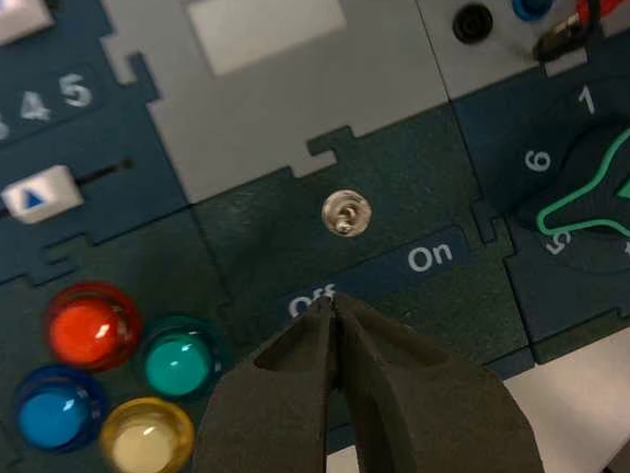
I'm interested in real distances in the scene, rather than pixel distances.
Q: What's the length of the vector from point (599, 160) to point (537, 150)? Tell me briefly.
A: Approximately 2.2 centimeters.
Q: Can you tell how far the top switch at (345, 210) is from the camera? Tell me briefly.
A: Roughly 17.0 centimeters from the viewpoint.
Q: Give an estimate of the distance between point (119, 423) and the top switch at (345, 210). Tell me briefly.
A: roughly 11.1 centimeters
Q: What's the straight distance from point (240, 378) over to point (461, 151)? Tell me briefly.
A: That's roughly 12.3 centimeters.
Q: is point (599, 160) further away than 40 centimeters from cam
Reply YES or NO.
A: NO
Q: Quick one: depth of point (240, 378)? Tell me briefly.
A: About 8.5 centimeters.
Q: is the camera less than 10 centimeters away from point (345, 283)
Reply YES or NO.
A: NO
